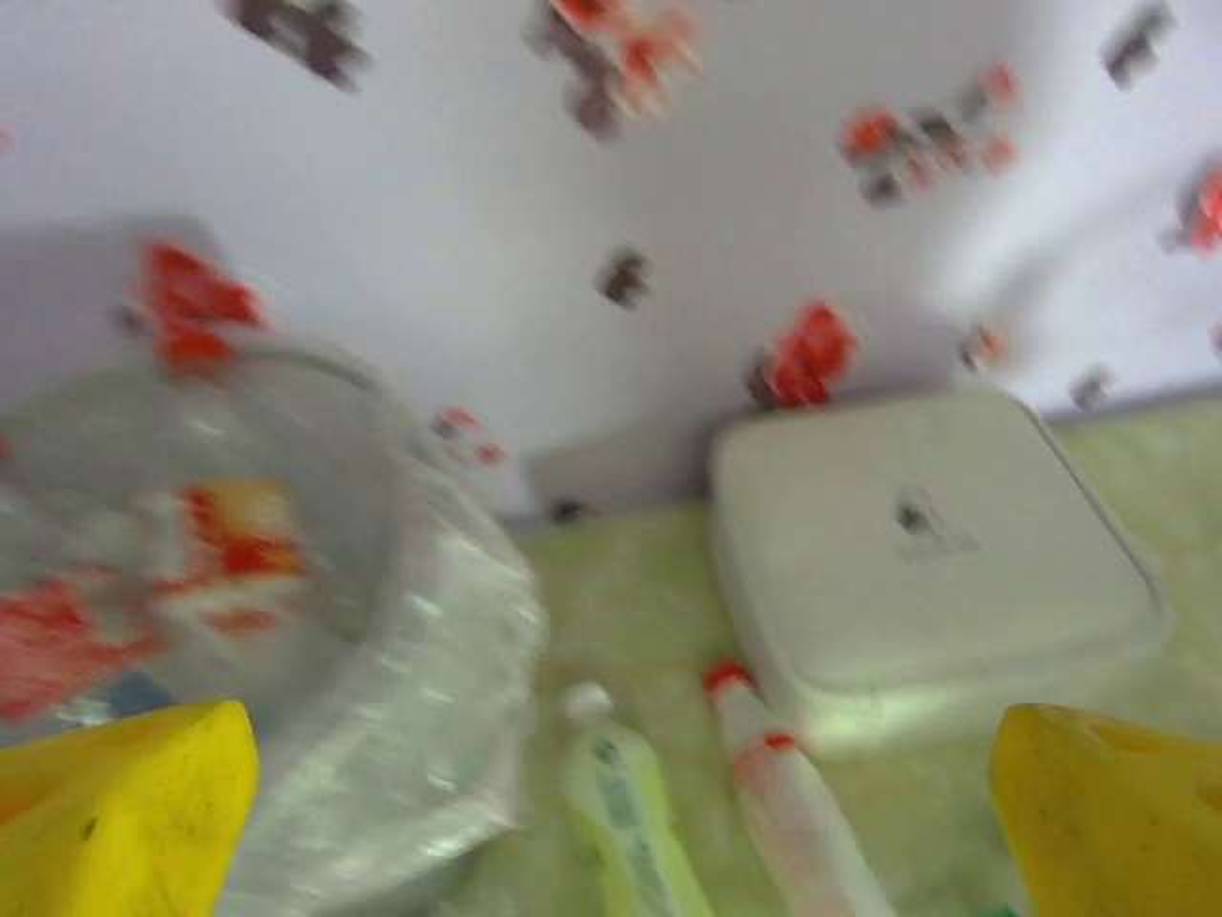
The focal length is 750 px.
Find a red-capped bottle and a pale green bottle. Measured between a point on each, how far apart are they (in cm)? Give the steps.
Red-capped bottle: pixel (787, 812), depth ≈ 43.4 cm
Pale green bottle: pixel (631, 831), depth ≈ 44.6 cm
Offset in the image plane ≈ 9.2 cm
Depth offset = 44.6 - 43.4 = 1.2 cm
Distance = √(offset in the image plane² + depth offset²) = √(9.2² + 1.2²) = 9.3 cm
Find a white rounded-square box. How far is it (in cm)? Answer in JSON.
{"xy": [936, 554], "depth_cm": 49.3}
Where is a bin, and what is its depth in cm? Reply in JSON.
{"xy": [411, 707], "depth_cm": 27.8}
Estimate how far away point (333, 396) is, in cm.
35.0
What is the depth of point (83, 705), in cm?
31.2
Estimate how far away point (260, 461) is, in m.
0.359
